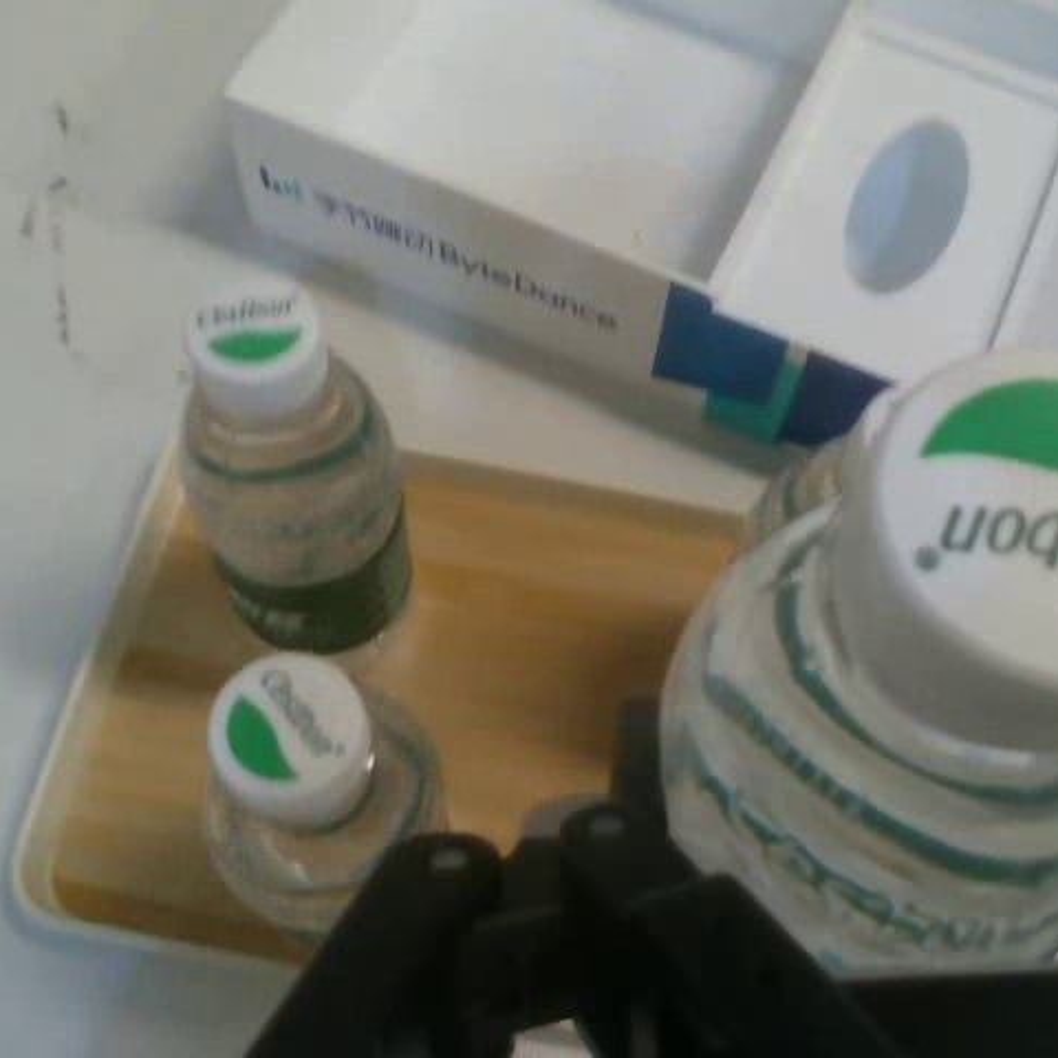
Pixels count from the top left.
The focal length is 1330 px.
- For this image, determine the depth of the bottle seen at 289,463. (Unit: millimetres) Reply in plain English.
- The depth of the bottle seen at 289,463 is 343 millimetres.
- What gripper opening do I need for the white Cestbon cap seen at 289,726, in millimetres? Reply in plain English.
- The breadth of the white Cestbon cap seen at 289,726 is about 33 millimetres.
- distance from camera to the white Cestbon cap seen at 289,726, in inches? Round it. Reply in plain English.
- From the lens, the white Cestbon cap seen at 289,726 is about 11 inches away.
